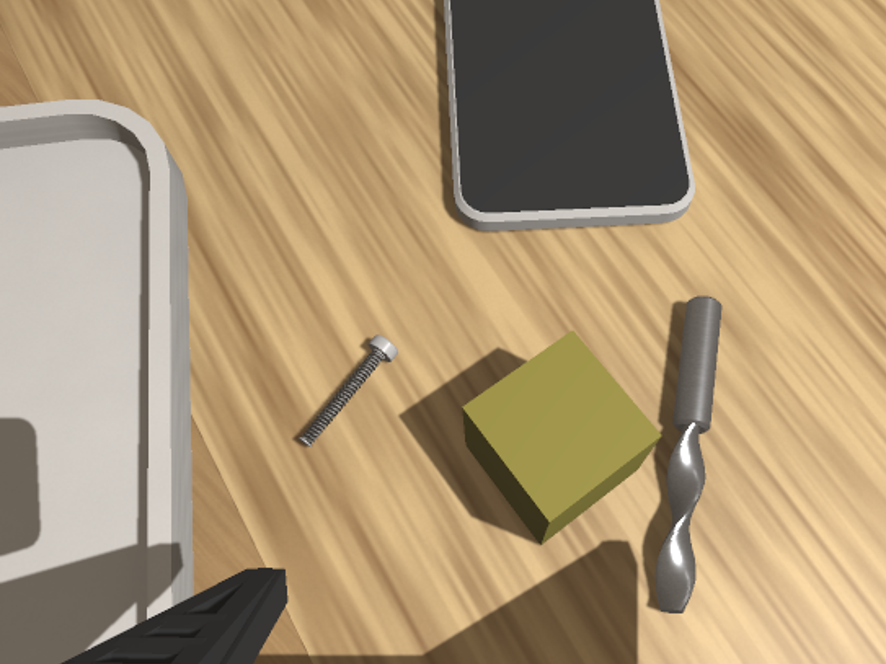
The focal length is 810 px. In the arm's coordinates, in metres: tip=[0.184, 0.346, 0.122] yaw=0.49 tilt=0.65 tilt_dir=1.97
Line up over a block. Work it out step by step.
Block: at (557, 436)
Spot straight below the gripper: (570, 622)
Error right in the image: about -0.005 m
Error up in the image: about 0.035 m
Image right, in the arm's axes = (cos(yaw), sin(yaw)) = (cos(0.49), sin(0.49)) = (0.882, 0.471)
Image up, in the arm's axes = (-sin(yaw), cos(yaw)) = (-0.471, 0.882)
Move = error right * image right + error up * image up = -0.005 * (0.882, 0.471) + 0.035 * (-0.471, 0.882) = (-0.021, 0.029) m
Target = tip + move = (0.184, 0.346) + (-0.021, 0.029) = (0.163, 0.375) m
Length of the move = sqrt((-0.021)^2 + 0.029^2) = 0.036 m
Lined up already (within 0.02 m)? 0.036 >= 0.02, so no
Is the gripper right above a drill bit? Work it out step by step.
Drill bit: at (689, 451)
Spot straight below the gripper: (570, 622)
Error right in the image: about 0.030 m
Error up in the image: about 0.039 m
Image right, in the arm's axes = (cos(yaw), sin(yaw)) = (cos(0.49), sin(0.49)) = (0.882, 0.471)
Image up, in the arm's axes = (-sin(yaw), cos(yaw)) = (-0.471, 0.882)
Move = error right * image right + error up * image up = 0.030 * (0.882, 0.471) + 0.039 * (-0.471, 0.882) = (0.008, 0.049) m
Target = tip + move = (0.184, 0.346) + (0.008, 0.049) = (0.192, 0.395) m
Length of the move = sqrt(0.008^2 + 0.049^2) = 0.050 m
Lined up (within 0.02 m)? 0.050 >= 0.02, so no
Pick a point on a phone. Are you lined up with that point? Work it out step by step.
Phone: at (560, 82)
Spot straight below the gripper: (570, 622)
Error right in the image: about -0.001 m
Error up in the image: about 0.153 m
Image right, in the arm's axes = (cos(yaw), sin(yaw)) = (cos(0.49), sin(0.49)) = (0.882, 0.471)
Image up, in the arm's axes = (-sin(yaw), cos(yaw)) = (-0.471, 0.882)
Move = error right * image right + error up * image up = -0.001 * (0.882, 0.471) + 0.153 * (-0.471, 0.882) = (-0.073, 0.134) m
Target = tip + move = (0.184, 0.346) + (-0.073, 0.134) = (0.111, 0.480) m
Length of the move = sqrt((-0.073)^2 + 0.134^2) = 0.153 m
Lined up (within 0.02 m)? 0.153 >= 0.02, so no
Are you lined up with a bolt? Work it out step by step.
Bolt: at (351, 387)
Spot straight below the gripper: (570, 622)
Error right in the image: about -0.054 m
Error up in the image: about 0.055 m
Image right, in the arm's axes = (cos(yaw), sin(yaw)) = (cos(0.49), sin(0.49)) = (0.882, 0.471)
Image up, in the arm's axes = (-sin(yaw), cos(yaw)) = (-0.471, 0.882)
Move = error right * image right + error up * image up = -0.054 * (0.882, 0.471) + 0.055 * (-0.471, 0.882) = (-0.074, 0.023) m
Target = tip + move = (0.184, 0.346) + (-0.074, 0.023) = (0.110, 0.369) m
Length of the move = sqrt((-0.074)^2 + 0.023^2) = 0.077 m
Lined up (within 0.02 m)? 0.077 >= 0.02, so no
